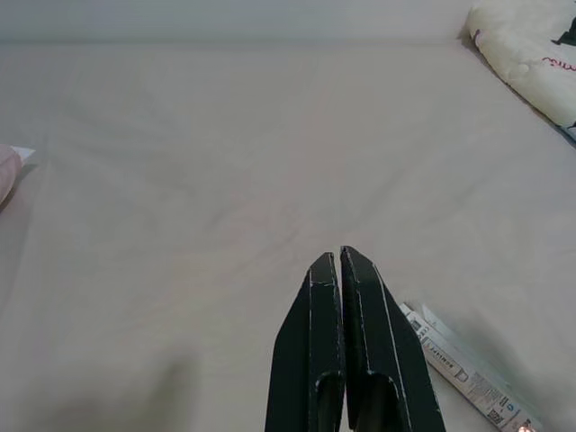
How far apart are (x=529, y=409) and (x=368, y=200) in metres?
0.27

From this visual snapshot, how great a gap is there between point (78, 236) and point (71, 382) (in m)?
0.17

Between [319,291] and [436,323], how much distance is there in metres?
0.30

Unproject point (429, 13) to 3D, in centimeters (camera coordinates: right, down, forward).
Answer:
(30.2, -44.6, 79.7)

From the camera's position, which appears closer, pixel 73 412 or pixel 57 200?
pixel 73 412

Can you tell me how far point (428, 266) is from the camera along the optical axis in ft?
1.32

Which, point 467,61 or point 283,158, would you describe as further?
point 467,61

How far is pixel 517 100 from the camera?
698 millimetres

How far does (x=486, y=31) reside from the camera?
0.78 meters

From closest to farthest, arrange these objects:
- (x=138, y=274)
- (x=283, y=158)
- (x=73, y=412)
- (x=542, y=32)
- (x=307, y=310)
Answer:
(x=307, y=310)
(x=73, y=412)
(x=138, y=274)
(x=283, y=158)
(x=542, y=32)

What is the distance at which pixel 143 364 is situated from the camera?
0.32 meters

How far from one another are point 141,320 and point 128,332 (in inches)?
0.60

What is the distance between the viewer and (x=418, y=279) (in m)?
0.39

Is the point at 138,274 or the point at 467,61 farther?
the point at 467,61

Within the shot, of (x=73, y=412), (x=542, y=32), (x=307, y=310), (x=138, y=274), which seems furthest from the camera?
(x=542, y=32)

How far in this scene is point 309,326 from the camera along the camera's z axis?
7.9 cm

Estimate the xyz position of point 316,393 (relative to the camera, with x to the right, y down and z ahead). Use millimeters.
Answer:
(4, 32, 64)

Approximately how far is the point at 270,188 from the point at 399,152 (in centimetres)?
20.6

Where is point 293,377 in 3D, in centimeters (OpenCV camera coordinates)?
(0.0, 3.0, 6.8)

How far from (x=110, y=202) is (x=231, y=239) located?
162mm

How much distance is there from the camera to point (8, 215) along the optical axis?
1.358 ft

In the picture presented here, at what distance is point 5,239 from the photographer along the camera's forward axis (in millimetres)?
395

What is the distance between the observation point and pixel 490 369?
32.2cm
